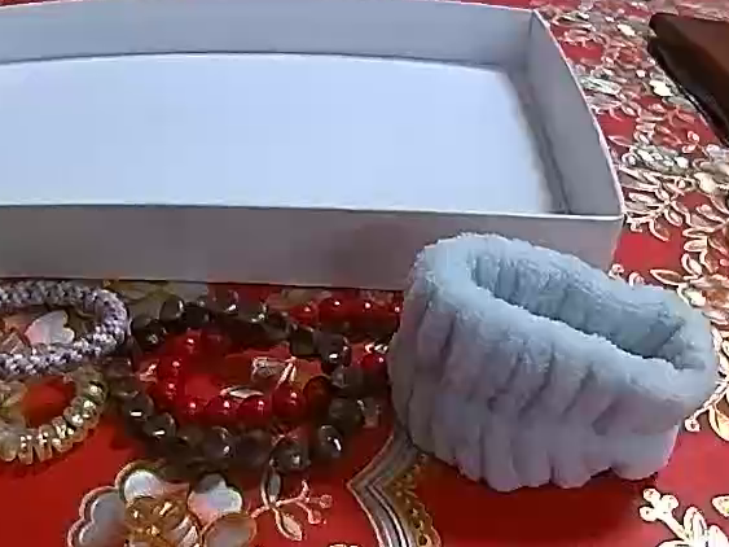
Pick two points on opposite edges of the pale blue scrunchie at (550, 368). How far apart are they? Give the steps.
Physical span: about 6.0 cm
Edges: (512, 490), (583, 261)
Span in pixels = sqrt((583 - 512)^2 + (490 - 261)^2) = 240 px
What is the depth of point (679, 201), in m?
0.320
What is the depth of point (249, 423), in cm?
20.9
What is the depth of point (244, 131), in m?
0.331
